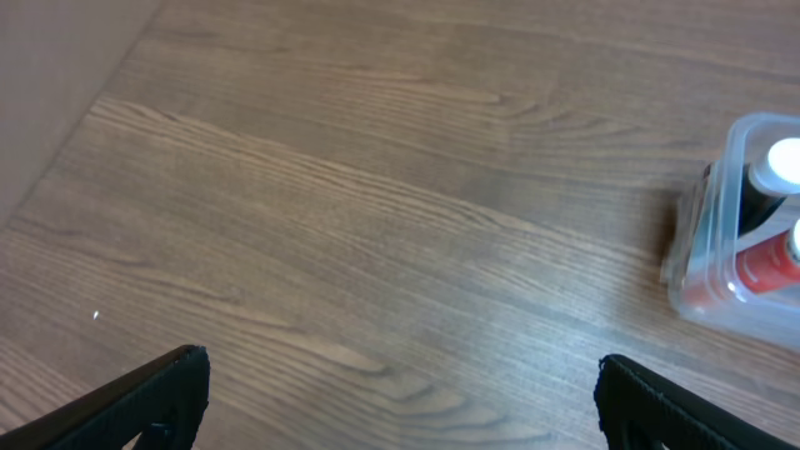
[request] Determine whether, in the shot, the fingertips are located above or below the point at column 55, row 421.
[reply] above
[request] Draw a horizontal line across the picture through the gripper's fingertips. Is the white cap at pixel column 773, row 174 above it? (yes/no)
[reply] yes
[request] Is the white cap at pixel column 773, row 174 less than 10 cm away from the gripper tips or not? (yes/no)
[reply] no
